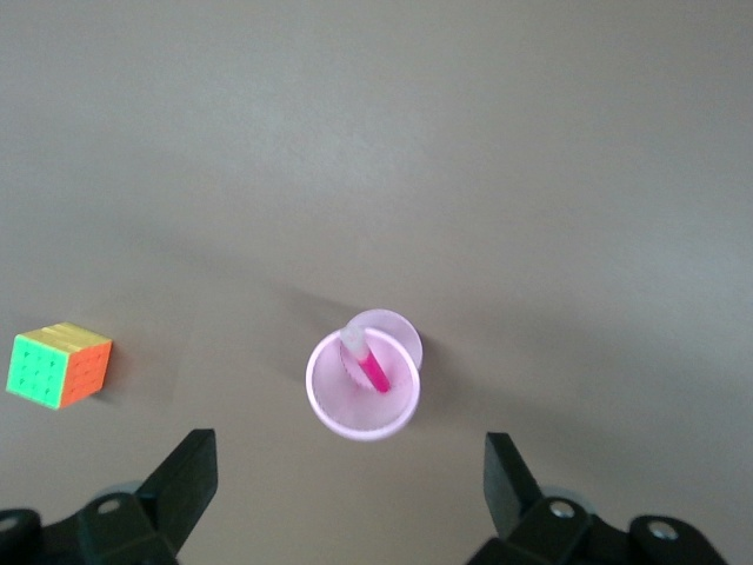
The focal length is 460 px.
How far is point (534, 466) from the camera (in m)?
0.437
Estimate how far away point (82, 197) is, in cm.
47.4
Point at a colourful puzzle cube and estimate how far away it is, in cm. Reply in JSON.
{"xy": [59, 366], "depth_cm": 44.0}
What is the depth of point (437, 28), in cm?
40.3
